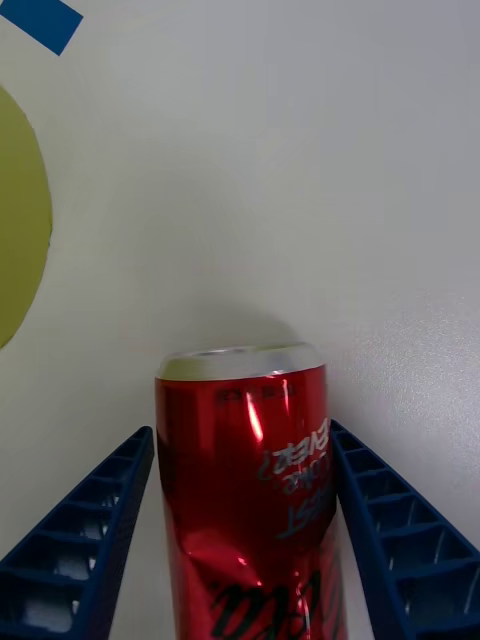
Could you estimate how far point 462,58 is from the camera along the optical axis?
5.43 inches

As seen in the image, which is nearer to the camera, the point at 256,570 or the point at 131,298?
the point at 256,570

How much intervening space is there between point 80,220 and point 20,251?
0.027m

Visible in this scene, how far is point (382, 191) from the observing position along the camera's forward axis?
0.143 m

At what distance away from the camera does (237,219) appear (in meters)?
0.152

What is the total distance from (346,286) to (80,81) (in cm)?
14.0

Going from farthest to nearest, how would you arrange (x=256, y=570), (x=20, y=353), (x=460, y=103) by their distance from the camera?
(x=20, y=353), (x=460, y=103), (x=256, y=570)

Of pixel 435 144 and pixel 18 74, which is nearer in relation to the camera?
pixel 435 144

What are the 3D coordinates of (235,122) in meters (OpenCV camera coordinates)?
(-0.001, -0.078, 0.152)

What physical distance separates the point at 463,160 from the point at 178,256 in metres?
0.110

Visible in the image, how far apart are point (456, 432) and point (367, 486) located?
1.85 inches

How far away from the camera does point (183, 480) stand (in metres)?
0.112

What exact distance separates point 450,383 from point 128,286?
0.127 m

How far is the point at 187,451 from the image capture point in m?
0.111

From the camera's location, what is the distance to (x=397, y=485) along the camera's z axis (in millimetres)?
112

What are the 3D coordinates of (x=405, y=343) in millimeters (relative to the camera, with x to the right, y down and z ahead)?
(60, 8, 141)

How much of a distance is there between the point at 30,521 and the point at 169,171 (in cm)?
15.9

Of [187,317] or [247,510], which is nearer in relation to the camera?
[247,510]

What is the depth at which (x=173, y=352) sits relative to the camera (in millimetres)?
156

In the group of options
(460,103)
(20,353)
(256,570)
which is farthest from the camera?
(20,353)

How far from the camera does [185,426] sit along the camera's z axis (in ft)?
0.367

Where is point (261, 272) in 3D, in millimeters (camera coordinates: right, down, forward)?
(9, -19, 150)

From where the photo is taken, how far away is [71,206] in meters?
0.165
